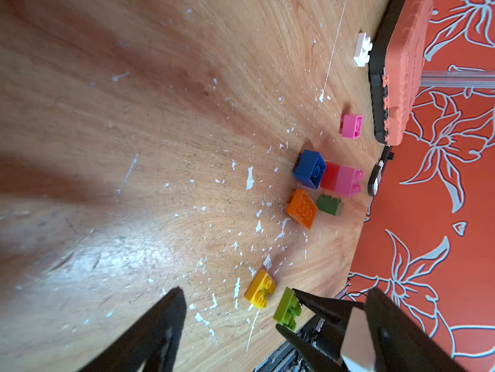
[request] Lateral shift needed to align the end effector with the blue brick at column 311, row 167?
[reply] 4.0 centimeters to the right
[request] Lateral shift needed to align the end effector with the yellow lego brick at column 261, row 288?
[reply] 1.4 centimeters to the left
[request] Lateral shift needed to align the end effector with the orange brick at column 303, row 210?
[reply] 3.5 centimeters to the right
[request] How far does the arm still need to advance before the fingertips are even with the orange brick at column 303, row 210?
[reply] 15.2 centimeters
